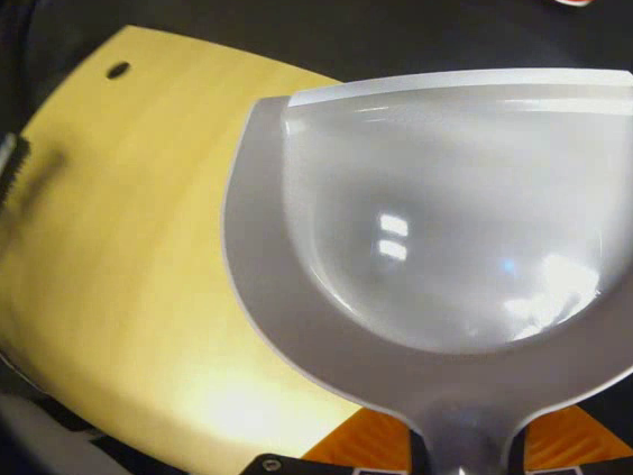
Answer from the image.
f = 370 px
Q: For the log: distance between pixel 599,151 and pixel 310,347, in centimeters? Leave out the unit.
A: 15.1
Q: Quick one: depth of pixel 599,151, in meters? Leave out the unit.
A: 0.112
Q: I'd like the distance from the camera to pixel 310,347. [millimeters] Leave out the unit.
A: 132
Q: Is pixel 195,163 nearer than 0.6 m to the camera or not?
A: Yes
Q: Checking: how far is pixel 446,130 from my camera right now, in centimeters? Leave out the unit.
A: 14.1
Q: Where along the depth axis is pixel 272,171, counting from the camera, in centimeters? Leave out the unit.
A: 17.2
